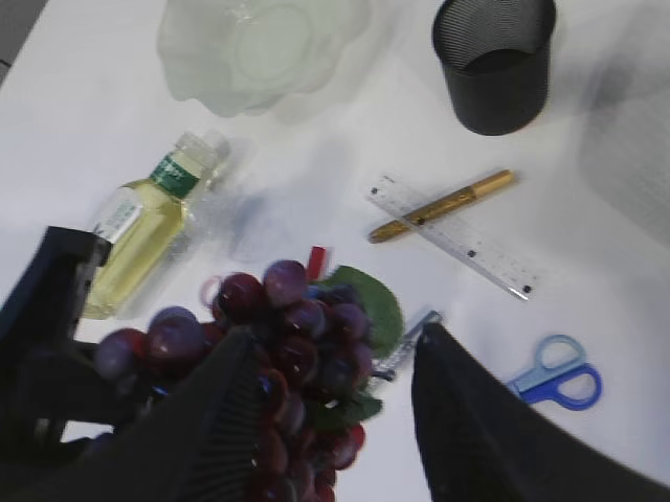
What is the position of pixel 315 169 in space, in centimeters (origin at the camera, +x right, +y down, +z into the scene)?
(-2.1, -6.0, 50.2)

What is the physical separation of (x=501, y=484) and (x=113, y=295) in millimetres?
524

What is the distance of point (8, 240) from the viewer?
637 mm

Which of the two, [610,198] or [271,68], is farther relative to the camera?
[271,68]

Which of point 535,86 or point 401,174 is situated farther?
point 401,174

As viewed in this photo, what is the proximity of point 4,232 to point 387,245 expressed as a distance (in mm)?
496

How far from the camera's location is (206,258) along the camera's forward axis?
520mm

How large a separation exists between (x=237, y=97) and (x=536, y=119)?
0.29 metres

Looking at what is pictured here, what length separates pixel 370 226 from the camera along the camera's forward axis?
46.5 centimetres

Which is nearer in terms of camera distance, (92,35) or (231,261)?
(231,261)

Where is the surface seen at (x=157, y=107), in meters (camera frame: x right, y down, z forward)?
(-0.210, -0.145, 0.603)

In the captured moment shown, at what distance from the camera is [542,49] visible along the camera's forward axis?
1.138 feet

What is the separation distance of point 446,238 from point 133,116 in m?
0.41

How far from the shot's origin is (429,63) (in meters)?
0.49

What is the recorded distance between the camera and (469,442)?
82 millimetres

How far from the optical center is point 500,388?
9.0 centimetres

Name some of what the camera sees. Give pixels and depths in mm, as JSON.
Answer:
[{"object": "gold glue pen", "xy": [440, 205], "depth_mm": 434}, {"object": "pale green plate", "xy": [263, 47], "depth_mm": 565}, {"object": "ruler", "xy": [455, 244], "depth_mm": 429}]

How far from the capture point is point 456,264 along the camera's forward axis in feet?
1.40
